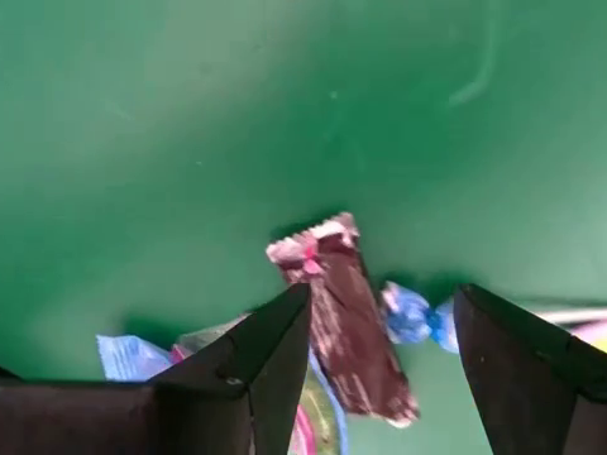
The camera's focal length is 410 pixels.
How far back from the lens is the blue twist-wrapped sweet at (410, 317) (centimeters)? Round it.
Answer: 14 cm.
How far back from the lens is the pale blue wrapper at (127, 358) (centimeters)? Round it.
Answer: 16 cm.
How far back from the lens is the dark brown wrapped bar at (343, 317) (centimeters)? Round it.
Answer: 14 cm.
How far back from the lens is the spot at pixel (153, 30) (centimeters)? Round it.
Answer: 12 cm.
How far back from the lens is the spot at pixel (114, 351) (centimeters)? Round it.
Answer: 16 cm.
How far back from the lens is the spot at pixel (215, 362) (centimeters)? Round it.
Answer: 6 cm.
